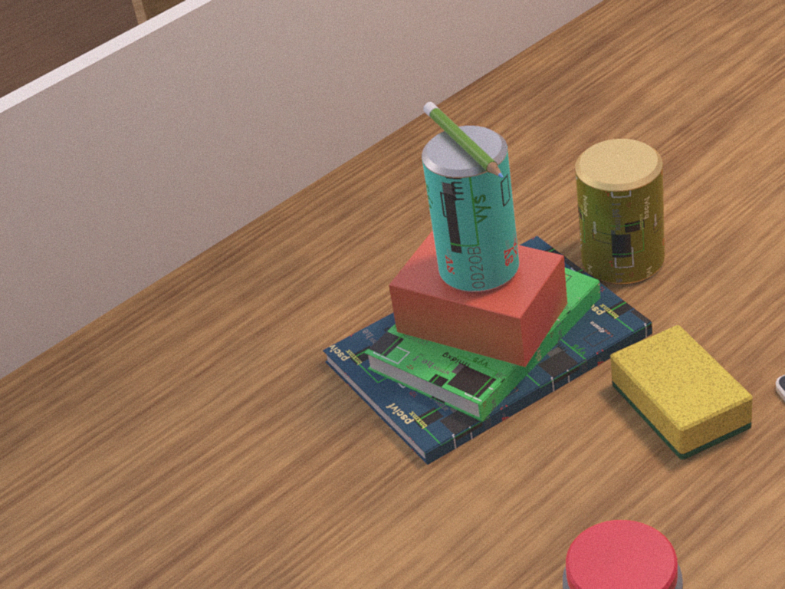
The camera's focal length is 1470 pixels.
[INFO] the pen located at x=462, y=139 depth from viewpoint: 1.12 m
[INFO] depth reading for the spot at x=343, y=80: 1.45 m
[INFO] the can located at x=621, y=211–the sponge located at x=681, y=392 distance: 0.18 m
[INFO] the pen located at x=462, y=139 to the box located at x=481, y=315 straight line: 0.15 m
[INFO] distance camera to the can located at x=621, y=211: 1.24 m
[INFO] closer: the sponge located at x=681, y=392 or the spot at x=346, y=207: the sponge located at x=681, y=392
